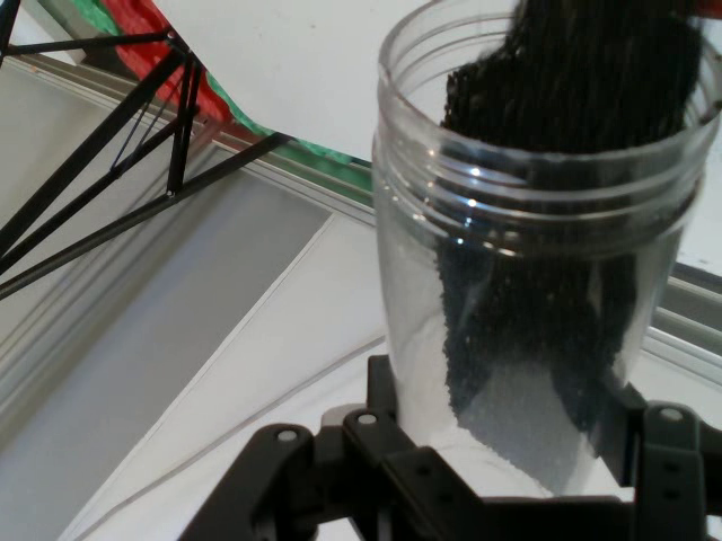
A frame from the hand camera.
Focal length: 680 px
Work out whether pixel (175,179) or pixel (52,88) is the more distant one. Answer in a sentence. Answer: In this photo, of pixel (175,179) and pixel (52,88), the more distant one is pixel (52,88).
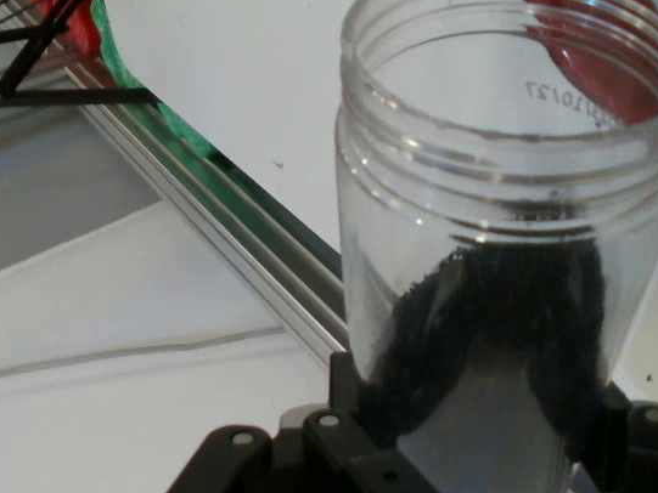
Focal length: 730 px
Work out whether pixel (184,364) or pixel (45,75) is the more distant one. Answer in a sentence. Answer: In this photo, of pixel (184,364) and pixel (45,75), the more distant one is pixel (45,75).
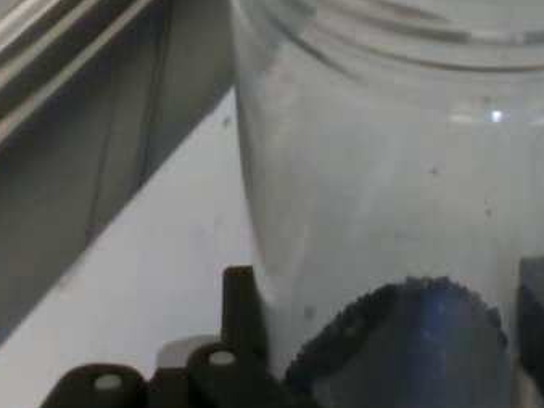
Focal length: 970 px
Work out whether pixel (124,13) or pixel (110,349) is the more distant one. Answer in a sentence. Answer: In this photo, of pixel (124,13) and pixel (110,349), the more distant one is pixel (124,13).
